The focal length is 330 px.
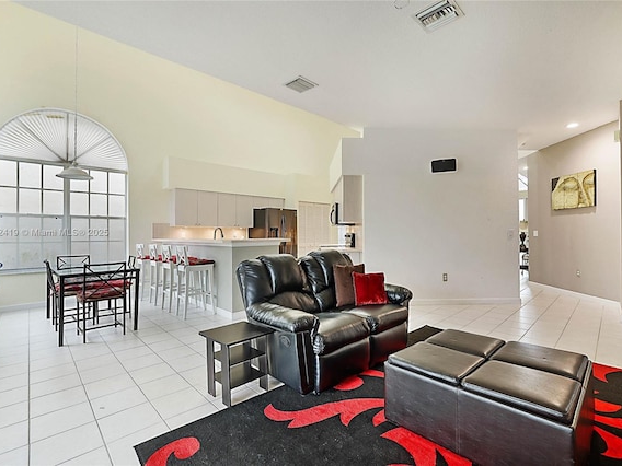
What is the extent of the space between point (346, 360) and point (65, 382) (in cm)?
224

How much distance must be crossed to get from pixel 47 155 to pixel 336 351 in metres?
6.03

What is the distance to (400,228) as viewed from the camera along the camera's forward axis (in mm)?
5498

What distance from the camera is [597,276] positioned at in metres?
5.58

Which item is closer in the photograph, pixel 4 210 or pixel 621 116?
pixel 621 116

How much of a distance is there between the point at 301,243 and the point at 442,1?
6938 millimetres

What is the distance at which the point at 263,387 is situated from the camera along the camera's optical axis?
256cm

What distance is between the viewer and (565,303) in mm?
5468

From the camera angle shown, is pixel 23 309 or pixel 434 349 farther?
pixel 23 309

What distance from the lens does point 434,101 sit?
4.37 metres

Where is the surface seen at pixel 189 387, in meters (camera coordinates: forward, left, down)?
(2.59, 0.93, 1.19)

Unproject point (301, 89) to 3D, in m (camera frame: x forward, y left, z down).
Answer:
(4.01, 0.11, -1.72)

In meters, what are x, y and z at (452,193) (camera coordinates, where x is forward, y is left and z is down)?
(5.50, -2.35, -0.66)

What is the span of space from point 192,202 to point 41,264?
274 centimetres

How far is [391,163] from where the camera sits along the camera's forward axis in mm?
5494

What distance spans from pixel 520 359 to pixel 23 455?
2.84 m

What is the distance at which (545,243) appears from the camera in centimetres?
673

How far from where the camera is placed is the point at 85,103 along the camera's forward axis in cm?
595

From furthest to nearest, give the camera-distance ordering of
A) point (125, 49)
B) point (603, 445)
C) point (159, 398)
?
point (125, 49)
point (159, 398)
point (603, 445)

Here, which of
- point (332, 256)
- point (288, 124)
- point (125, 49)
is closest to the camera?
point (332, 256)

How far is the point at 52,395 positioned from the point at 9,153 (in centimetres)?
465

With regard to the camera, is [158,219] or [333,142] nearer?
[158,219]

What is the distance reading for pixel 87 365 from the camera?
3.03m
